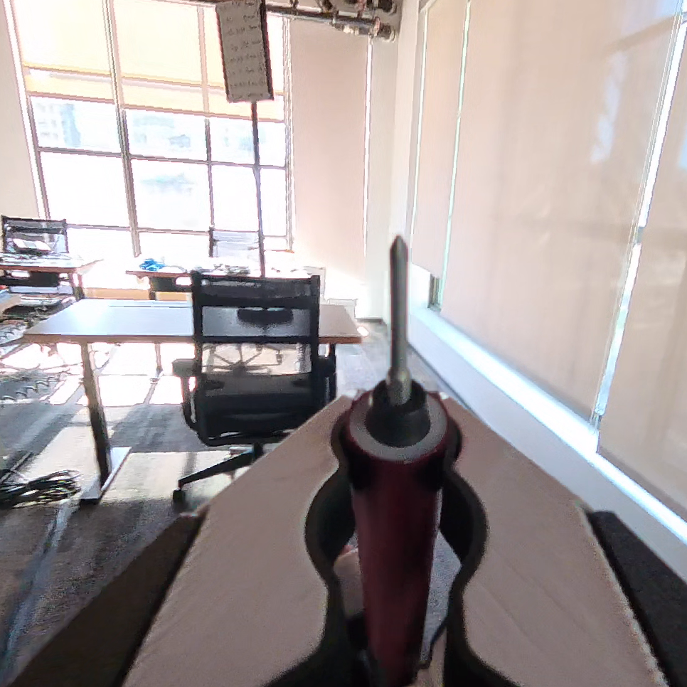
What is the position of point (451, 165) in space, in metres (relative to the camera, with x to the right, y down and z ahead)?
(0.829, -1.205, 4.437)

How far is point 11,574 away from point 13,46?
17.220ft

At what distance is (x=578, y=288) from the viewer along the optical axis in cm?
253.8

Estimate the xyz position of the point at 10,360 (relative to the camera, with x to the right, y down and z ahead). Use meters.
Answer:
(-2.388, 0.222, 4.540)

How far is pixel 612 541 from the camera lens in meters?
0.080

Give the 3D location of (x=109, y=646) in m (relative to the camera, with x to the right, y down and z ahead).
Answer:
(-0.029, 0.039, 0.069)

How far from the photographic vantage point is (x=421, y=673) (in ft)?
0.553

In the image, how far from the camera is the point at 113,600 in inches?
3.01

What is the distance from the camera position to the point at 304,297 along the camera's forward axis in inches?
83.40

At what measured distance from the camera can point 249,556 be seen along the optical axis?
8.2cm

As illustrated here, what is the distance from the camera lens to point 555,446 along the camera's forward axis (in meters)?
2.486

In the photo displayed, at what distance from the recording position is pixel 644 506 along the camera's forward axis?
1.788 meters

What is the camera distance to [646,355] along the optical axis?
2010 millimetres
